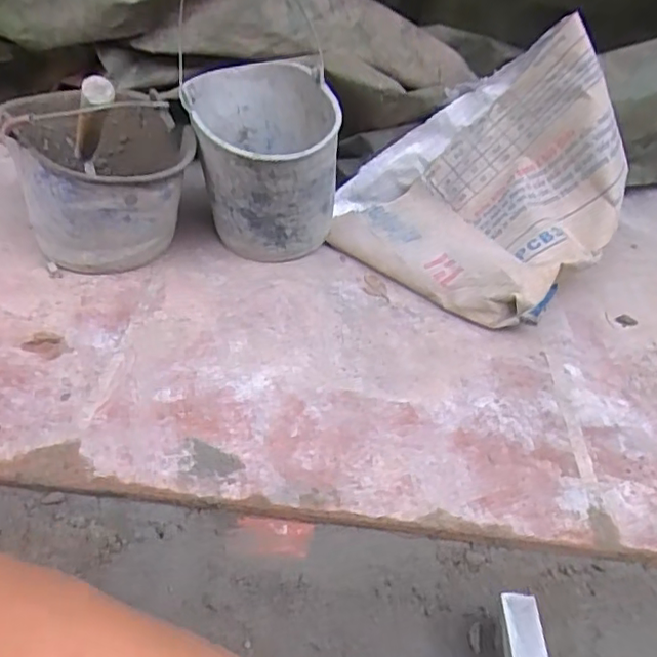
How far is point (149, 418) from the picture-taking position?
0.654m

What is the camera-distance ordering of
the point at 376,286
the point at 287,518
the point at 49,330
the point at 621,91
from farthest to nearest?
1. the point at 621,91
2. the point at 376,286
3. the point at 49,330
4. the point at 287,518

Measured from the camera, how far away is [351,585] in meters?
0.541

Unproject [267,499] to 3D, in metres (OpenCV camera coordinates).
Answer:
(-0.057, 0.160, 0.591)

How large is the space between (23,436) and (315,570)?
0.320 meters

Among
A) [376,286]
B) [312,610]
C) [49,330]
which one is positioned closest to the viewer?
[312,610]

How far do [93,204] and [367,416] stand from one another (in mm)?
410

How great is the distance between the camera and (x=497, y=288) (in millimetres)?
797

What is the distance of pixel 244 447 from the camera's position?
635mm

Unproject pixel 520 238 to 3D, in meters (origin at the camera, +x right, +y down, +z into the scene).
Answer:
(0.265, -0.125, 0.881)

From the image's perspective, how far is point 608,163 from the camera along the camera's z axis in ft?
2.926

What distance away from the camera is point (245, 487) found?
598 millimetres

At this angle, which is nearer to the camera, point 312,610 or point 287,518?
point 312,610

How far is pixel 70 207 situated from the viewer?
0.763 m

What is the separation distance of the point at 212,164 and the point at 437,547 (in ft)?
1.722

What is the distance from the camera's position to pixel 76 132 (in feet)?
2.904

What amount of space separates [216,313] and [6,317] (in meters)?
0.252

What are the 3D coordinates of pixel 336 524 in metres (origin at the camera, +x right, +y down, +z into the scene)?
(0.007, 0.180, 0.583)

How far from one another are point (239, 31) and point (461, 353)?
706 millimetres

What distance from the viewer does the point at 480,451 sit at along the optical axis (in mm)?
656

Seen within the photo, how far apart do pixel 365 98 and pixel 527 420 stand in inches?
21.25

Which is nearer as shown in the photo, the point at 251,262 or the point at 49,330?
the point at 49,330

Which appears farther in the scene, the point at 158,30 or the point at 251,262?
the point at 158,30
